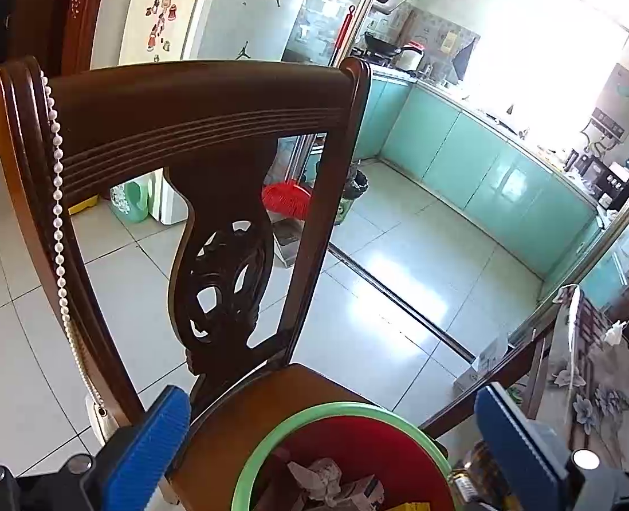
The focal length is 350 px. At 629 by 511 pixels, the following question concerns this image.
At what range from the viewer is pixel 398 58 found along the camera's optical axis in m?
2.506

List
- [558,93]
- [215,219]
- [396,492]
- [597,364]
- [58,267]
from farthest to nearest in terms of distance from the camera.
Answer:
[558,93] > [597,364] > [396,492] > [215,219] > [58,267]

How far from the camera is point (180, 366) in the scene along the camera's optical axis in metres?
1.025

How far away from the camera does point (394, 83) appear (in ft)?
7.362

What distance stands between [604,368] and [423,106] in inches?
97.64

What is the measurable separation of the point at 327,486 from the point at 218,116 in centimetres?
44.1

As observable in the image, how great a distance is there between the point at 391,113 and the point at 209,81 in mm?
2554

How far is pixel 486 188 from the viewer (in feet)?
7.968

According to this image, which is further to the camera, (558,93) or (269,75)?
(558,93)

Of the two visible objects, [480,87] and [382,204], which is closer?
[382,204]

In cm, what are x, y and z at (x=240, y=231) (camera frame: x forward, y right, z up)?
(39.4, -8.4, 2.8)

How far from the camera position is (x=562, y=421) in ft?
1.070

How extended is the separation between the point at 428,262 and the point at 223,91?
1.838 metres

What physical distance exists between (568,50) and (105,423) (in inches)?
134.87

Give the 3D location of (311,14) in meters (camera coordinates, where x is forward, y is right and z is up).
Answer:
(1.286, -0.028, 1.061)

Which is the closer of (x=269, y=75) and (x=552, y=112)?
(x=269, y=75)

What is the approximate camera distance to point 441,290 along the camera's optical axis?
1774mm

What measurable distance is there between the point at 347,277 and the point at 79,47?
1.618 m

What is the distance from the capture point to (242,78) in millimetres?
280

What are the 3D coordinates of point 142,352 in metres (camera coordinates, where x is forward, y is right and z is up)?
(1.016, -0.561, -0.299)

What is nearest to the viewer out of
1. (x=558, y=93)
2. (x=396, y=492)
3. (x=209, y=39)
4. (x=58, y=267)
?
(x=58, y=267)

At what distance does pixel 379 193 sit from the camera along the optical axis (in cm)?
239.4

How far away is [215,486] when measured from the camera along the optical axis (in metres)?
0.440
